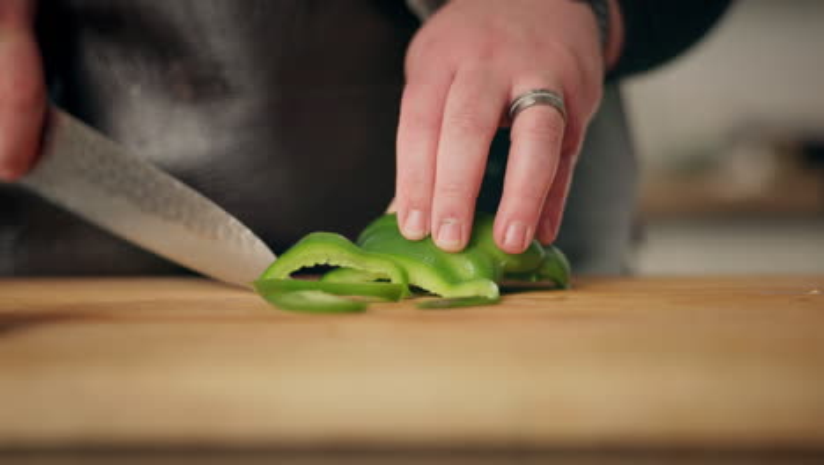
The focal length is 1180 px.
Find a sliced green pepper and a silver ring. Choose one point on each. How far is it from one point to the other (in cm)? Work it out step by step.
Sliced green pepper: at (411, 266), depth ≈ 44.9 cm
Silver ring: at (537, 101), depth ≈ 47.6 cm
Offset across the image ≈ 8.3 cm
Depth offset = 47.6 - 44.9 = 2.7 cm
Total distance = √(offset across the image² + depth offset²) = √(8.3² + 2.7²) = 8.7 cm
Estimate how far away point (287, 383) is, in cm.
34.1
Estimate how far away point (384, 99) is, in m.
0.603
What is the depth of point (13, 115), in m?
0.501
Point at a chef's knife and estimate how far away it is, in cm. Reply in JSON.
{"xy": [141, 203], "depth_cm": 50.9}
